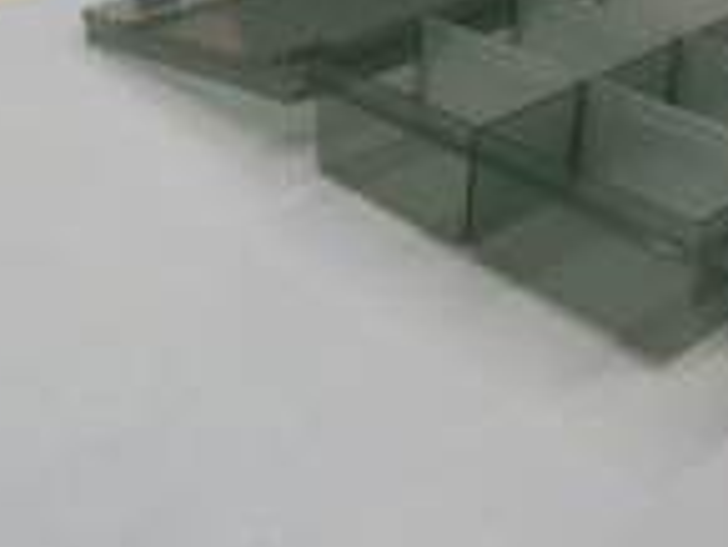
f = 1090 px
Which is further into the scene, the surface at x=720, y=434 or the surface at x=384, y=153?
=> The surface at x=384, y=153
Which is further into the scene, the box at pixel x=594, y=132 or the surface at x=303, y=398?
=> The box at pixel x=594, y=132
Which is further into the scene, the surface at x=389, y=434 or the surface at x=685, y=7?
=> The surface at x=685, y=7
